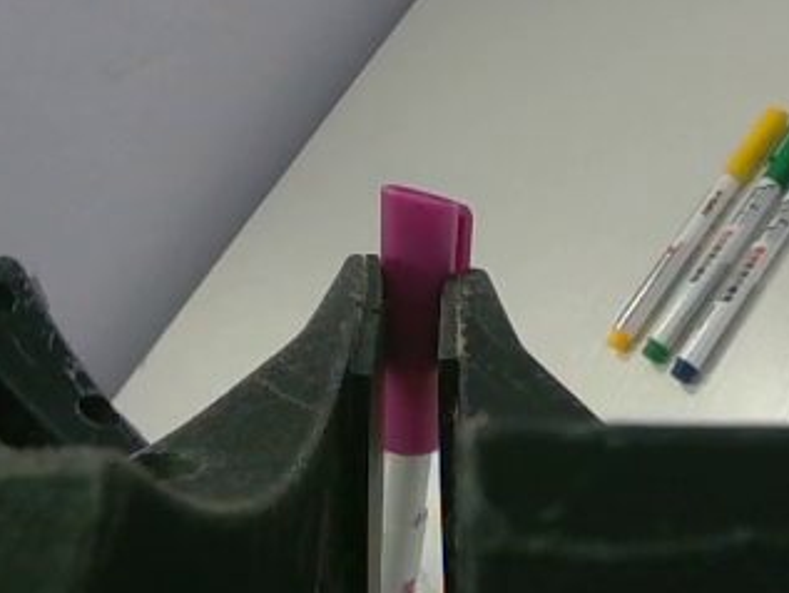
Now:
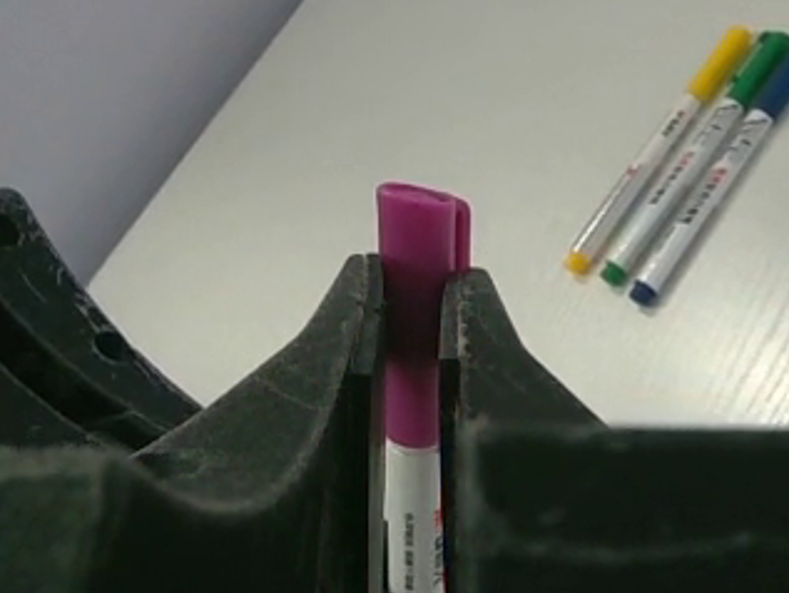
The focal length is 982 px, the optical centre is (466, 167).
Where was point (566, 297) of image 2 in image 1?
[608, 374]
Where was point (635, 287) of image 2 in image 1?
[677, 365]
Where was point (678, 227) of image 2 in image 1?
[718, 306]
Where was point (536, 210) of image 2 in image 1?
[579, 287]
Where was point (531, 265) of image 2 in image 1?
[573, 343]
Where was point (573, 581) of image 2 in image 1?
on the gripper
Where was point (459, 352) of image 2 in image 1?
on the gripper
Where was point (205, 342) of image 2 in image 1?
hidden
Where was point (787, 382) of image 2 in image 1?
out of view
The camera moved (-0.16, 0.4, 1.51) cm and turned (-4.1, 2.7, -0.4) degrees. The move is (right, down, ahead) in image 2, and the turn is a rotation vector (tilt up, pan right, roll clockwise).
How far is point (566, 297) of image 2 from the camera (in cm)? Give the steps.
Match in image 1: (608, 374)
Lens distortion: small
With the camera's turn undone = (608, 374) rotated by (4.1, -2.7, 0.4) degrees = (558, 301)
Parallax in x = 558 - 566 = -8 px, too small to triangulate
Estimated depth ≈ 43.8 cm
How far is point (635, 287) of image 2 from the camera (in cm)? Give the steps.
Match in image 1: (677, 365)
Lens distortion: small
With the camera's turn undone = (677, 365) rotated by (4.1, -2.7, 0.4) degrees = (626, 293)
Parallax in x = 626 - 635 = -9 px, too small to triangulate
Estimated depth ≈ 40.8 cm
